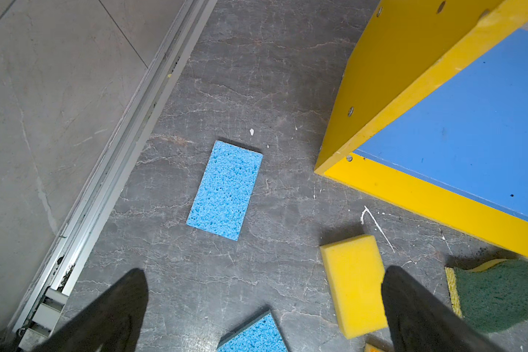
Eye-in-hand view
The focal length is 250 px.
With col = int(2 * x / width), which index would the yellow sponge near x=353, y=264 get, column 1 or column 0?
A. column 1
B. column 0
A
With a horizontal ruler's zero at the left edge of the photo, which has the smaller reading, the blue sponge near x=219, y=209 or the yellow sponge near x=353, y=264?
A. the yellow sponge
B. the blue sponge
B
If the photo is trimmed a little at a time from the top, which of the yellow sponge near x=353, y=264 or the blue sponge near x=219, y=209 gets cut off first?
A. the yellow sponge
B. the blue sponge
B
